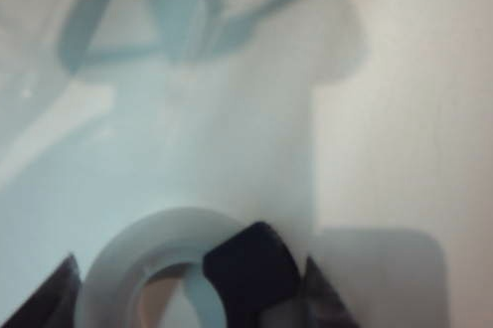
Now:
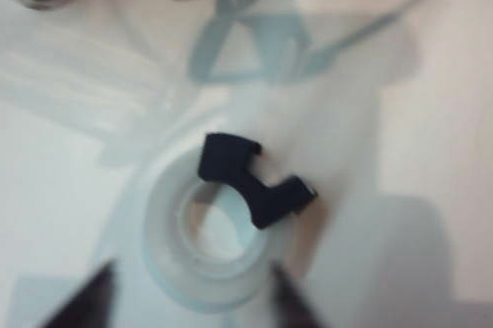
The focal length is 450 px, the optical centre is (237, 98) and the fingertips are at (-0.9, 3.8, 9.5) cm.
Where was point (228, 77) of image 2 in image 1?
[111, 53]
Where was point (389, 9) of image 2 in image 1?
out of view
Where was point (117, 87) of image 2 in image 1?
out of view
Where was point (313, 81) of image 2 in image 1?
[229, 60]
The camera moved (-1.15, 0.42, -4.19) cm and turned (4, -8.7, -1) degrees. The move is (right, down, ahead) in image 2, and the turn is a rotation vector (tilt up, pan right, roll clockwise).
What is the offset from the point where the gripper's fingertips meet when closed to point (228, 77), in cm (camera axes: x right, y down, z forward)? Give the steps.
In image 1: (111, 53)
Lens distortion: small
Corrected for the turn = (111, 53) rotated by (-4, 8.7, 1) degrees = (183, 84)
Shift in x = 183 − 228 = -45 px
Pixels from centre = 183 − 237 = -54 px
Depth = (focal length × move right − pixels from centre × move ahead) ÷ shift = (450 × (-1.15) − (-54) × (-4.19)) ÷ (-45) = (-517.5 − 226.26) ÷ (-45) = -743.76 ÷ (-45) = 16.5 cm
Right of the camera = (x − centre x) × depth ÷ focal length = (228 − 237) × 16.5 ÷ 450 = -0.3 cm
Down from the camera = (y − centre y) × depth ÷ focal length = (77 − 98) × 16.5 ÷ 450 = -0.8 cm
Offset = (right, down, depth) − fingertips = (-0.3, -0.8, 16.5) − (-0.9, 3.8, 9.5) = (0.6, -4.6, 7.0) cm
Is that point where the fingertips would close? no
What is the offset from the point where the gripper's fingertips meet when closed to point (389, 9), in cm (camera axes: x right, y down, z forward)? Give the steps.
In image 1: out of view, so can't triangulate
Depth by eye ≈ 16.8 cm
Right of the camera = (x − centre x) × depth ÷ focal length = (389 − 237) × 16.8 ÷ 450 = 5.7 cm
Down from the camera = (y − centre y) × depth ÷ focal length = (9 − 98) × 16.8 ÷ 450 = -3.3 cm
Offset = (right, down, depth) − fingertips = (5.7, -3.3, 16.8) − (-0.9, 3.8, 9.5) = (6.6, -7.1, 7.3) cm
Is that point where the fingertips would close? no
